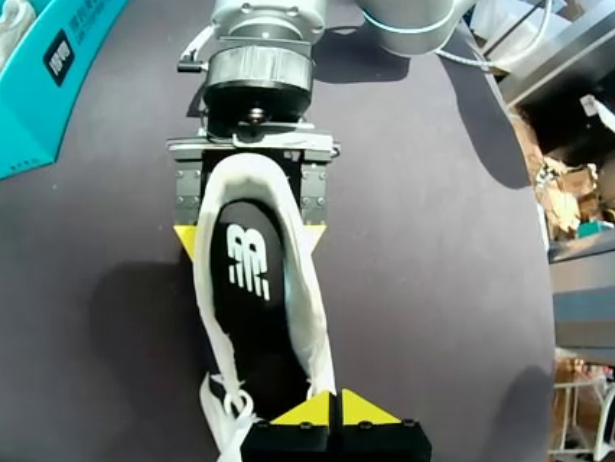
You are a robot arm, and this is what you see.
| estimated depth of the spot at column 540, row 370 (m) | 0.300 |
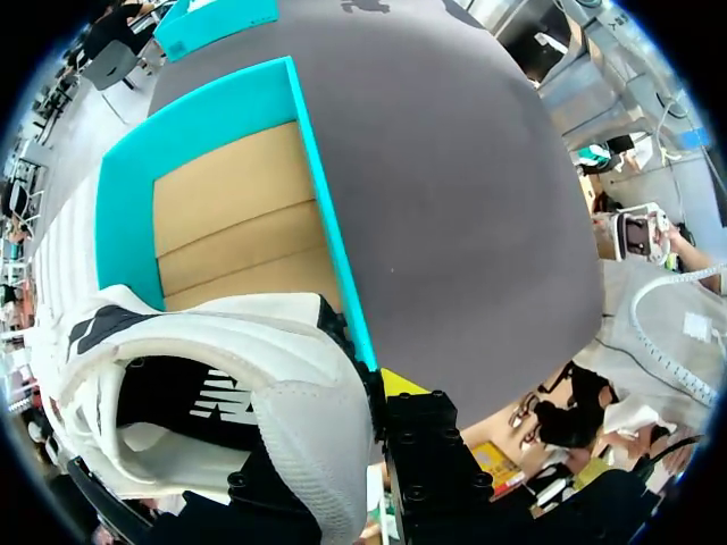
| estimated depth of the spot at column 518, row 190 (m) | 0.360 |
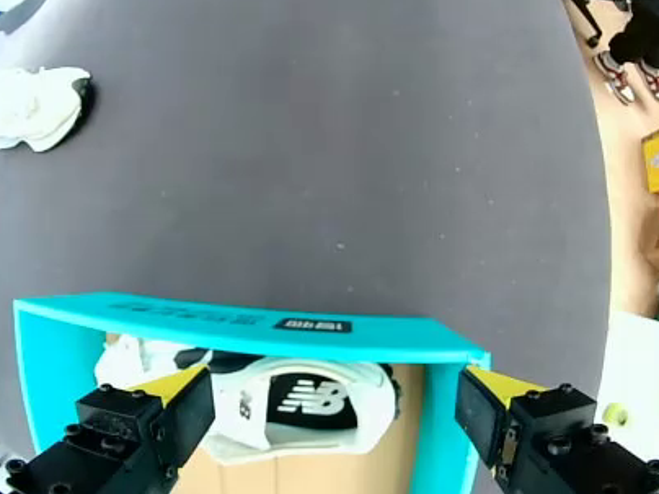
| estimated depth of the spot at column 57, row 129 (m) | 0.339 |
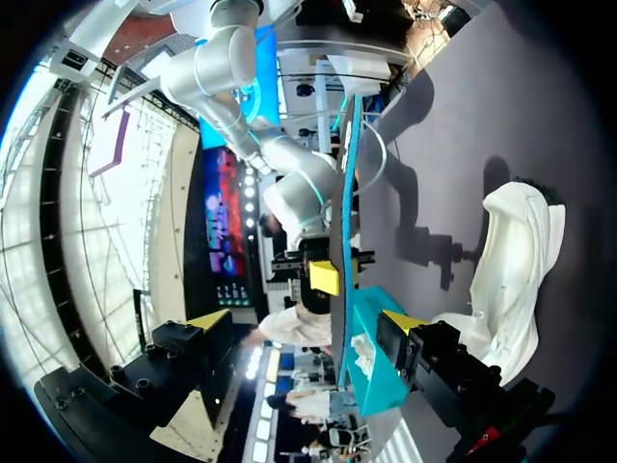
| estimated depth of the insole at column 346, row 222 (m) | 0.133 |
